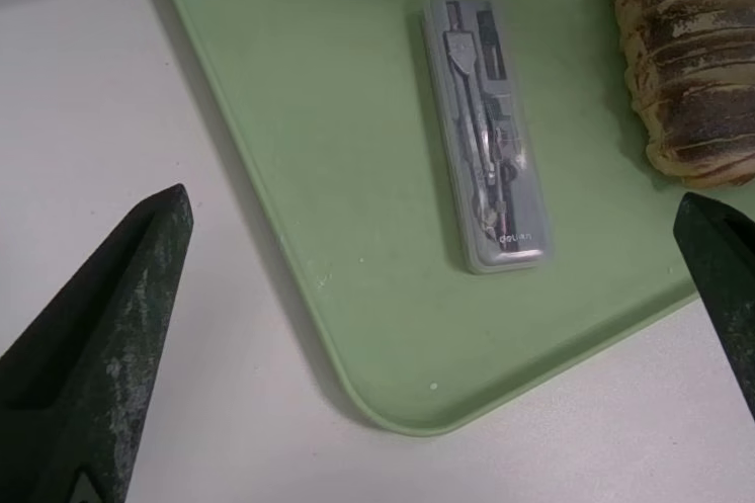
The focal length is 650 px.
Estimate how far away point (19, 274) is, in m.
0.235
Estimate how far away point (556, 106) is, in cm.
29.8
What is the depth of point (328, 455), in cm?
24.3
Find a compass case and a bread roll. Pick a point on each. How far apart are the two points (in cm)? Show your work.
Compass case: pixel (488, 135), depth ≈ 27.3 cm
Bread roll: pixel (696, 33), depth ≈ 27.8 cm
Offset in the image plane ≈ 10.1 cm
Depth offset = 27.8 − 27.3 = 0.5 cm
Straight-line distance = √(offset in the image plane² + depth offset²) = √(10.1² + 0.5²) = 10.1 cm
